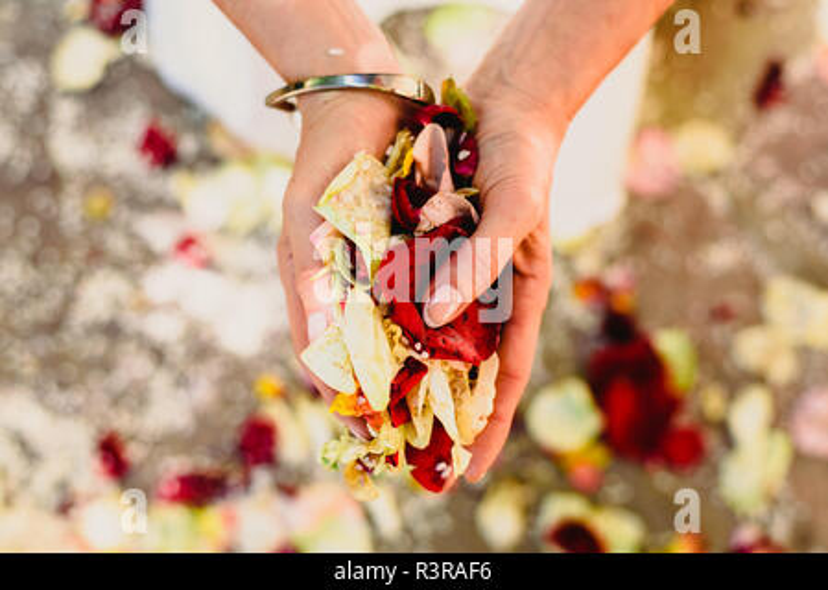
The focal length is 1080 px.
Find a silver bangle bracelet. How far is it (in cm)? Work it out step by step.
Pixel: (353, 83)
Edges: (266, 98), (428, 85)
Size in the image = √((428 − 266)² + (98 − 85)²) = 163 px
Physical size ≈ 6.7 cm
Distance = focal length × physical size / size in the image = 1080 × 6.7 / 163 = 44.4 cm
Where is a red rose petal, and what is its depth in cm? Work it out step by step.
Pixel: (412, 292)
Edges: (401, 244), (473, 364)
Size in the image = √((473 − 401)² + (364 − 244)²) = 140 px
Physical size ≈ 5.0 cm
Distance = focal length × physical size / size in the image = 1080 × 5.0 / 140 = 38.6 cm
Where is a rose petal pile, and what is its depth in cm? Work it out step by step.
Pixel: (390, 299)
Edges: (375, 495), (449, 82)
Size in the image = √((449 − 375)² + (495 − 82)²) = 420 px
Physical size ≈ 15.5 cm
Distance = focal length × physical size / size in the image = 1080 × 15.5 / 420 = 39.9 cm
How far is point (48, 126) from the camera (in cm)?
59.1
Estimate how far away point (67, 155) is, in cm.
58.8
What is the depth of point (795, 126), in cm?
59.4
